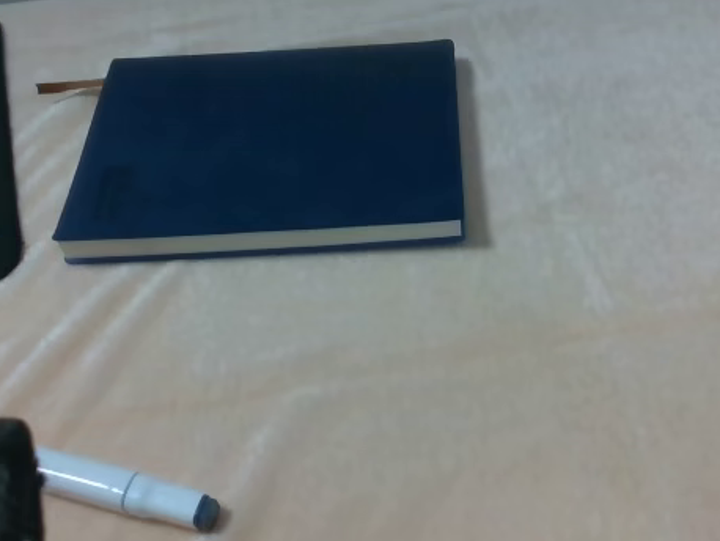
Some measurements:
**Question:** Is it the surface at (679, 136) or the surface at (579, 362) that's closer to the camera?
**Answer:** The surface at (579, 362).

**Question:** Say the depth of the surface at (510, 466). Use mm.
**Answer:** 401 mm.

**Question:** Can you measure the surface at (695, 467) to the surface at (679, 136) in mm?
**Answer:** 207 mm.

